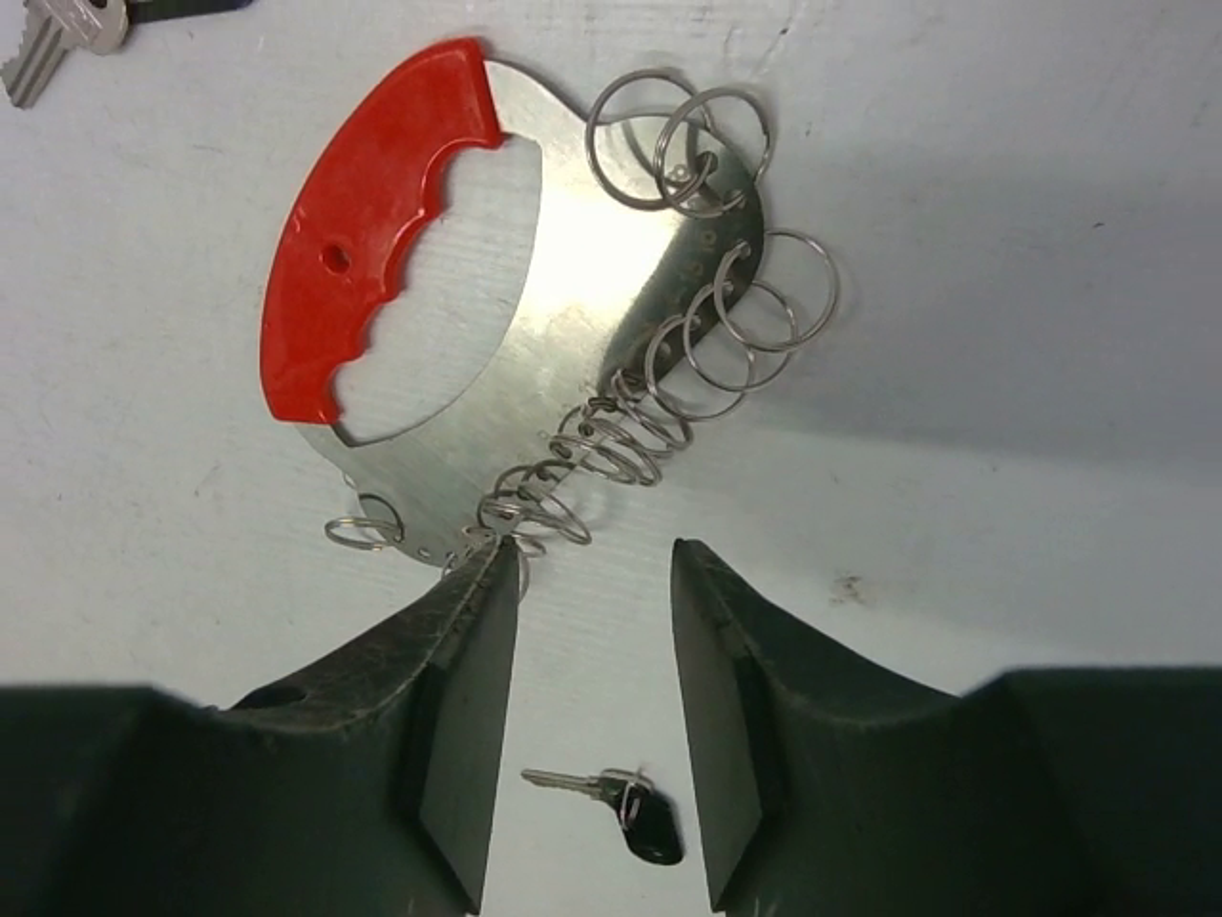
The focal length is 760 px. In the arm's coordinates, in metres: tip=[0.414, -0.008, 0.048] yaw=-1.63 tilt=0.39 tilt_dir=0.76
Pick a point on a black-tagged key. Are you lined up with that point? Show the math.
Black-tagged key: pixel (646, 820)
Where the gripper would land: (645, 437)
Error right in the picture ≈ 0.007 m
Error up in the picture ≈ -0.165 m
Picture right, in the arm's axes = (cos(yaw), sin(yaw)) = (cos(-1.63), sin(-1.63)) = (-0.059, -0.998)
Picture up, in the arm's axes = (-sin(yaw), cos(yaw)) = (0.998, -0.059)
Move = error right × picture right + error up × picture up = 0.007 × (-0.059, -0.998) + (-0.165) × (0.998, -0.059) = (-0.165, 0.003) m
New position = tip + move = (0.414, -0.008) + (-0.165, 0.003) = (0.249, -0.005) m
Distance to move = √((-0.165)² + 0.003²) = 0.165 m
Lined up (within 0.02 m)? 0.165 ≥ 0.02, so no
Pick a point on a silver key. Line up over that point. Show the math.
Silver key: pixel (41, 52)
Where the gripper would land: (645, 437)
Error right in the picture ≈ -0.147 m
Error up in the picture ≈ 0.077 m
Picture right, in the arm's axes = (cos(yaw), sin(yaw)) = (cos(-1.63), sin(-1.63)) = (-0.059, -0.998)
Picture up, in the arm's axes = (-sin(yaw), cos(yaw)) = (0.998, -0.059)
Move = error right × picture right + error up × picture up = -0.147 × (-0.059, -0.998) + 0.077 × (0.998, -0.059) = (0.086, 0.142) m
New position = tip + move = (0.414, -0.008) + (0.086, 0.142) = (0.500, 0.134) m
Distance to move = √(0.086² + 0.142²) = 0.166 m
Already lined up (within 0.02 m)? 0.166 ≥ 0.02, so no
